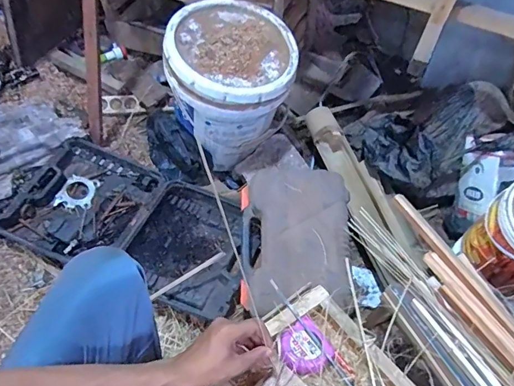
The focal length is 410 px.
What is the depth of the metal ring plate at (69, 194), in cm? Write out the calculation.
Edge pixels: (81, 176), (69, 209)
Physical span ≈ 8.9 cm
Span in pixels = √((81 - 69)² + (209 - 176)²) = 35 px
Distance = focal length × physical span / span in pixels = 410 × 8.9 / 35 = 104.3 cm
